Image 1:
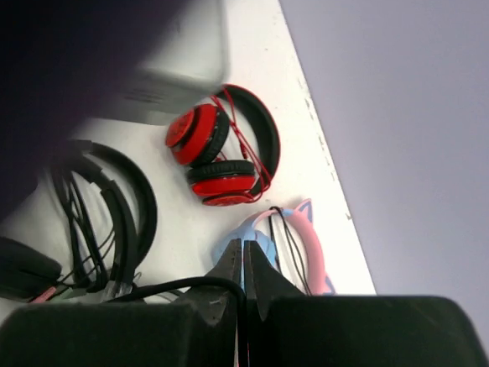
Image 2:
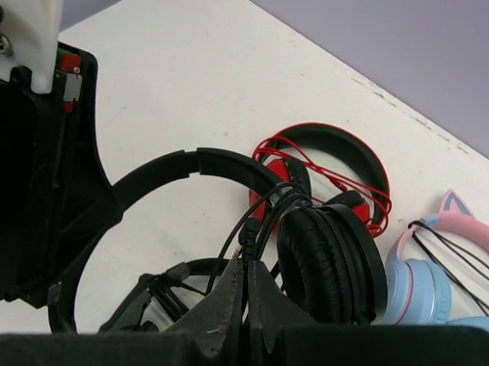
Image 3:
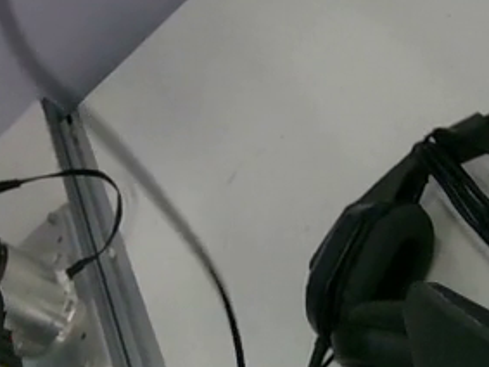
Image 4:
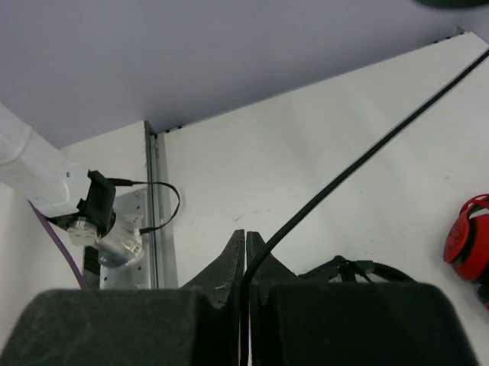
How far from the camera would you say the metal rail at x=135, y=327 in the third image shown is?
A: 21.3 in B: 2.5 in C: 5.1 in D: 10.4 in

A

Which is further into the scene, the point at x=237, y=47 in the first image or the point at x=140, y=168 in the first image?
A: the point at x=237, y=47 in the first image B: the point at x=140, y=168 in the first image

A

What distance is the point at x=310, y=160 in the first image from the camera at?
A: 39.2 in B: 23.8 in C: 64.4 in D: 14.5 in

B

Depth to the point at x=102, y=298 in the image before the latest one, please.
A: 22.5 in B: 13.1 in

A

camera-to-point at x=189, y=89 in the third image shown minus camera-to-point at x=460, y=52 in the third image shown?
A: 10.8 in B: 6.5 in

B

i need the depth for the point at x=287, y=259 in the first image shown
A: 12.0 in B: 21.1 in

B

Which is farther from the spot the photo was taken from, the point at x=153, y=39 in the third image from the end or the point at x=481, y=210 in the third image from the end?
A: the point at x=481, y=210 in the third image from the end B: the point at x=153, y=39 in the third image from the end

B

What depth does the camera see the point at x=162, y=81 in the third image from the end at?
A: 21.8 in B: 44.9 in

A

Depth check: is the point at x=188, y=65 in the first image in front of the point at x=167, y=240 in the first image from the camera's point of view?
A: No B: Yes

B

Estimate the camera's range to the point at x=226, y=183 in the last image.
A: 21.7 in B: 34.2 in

A

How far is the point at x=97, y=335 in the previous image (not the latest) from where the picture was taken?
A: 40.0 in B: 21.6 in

B

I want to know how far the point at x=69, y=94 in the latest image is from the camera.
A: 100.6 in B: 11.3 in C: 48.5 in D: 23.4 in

D

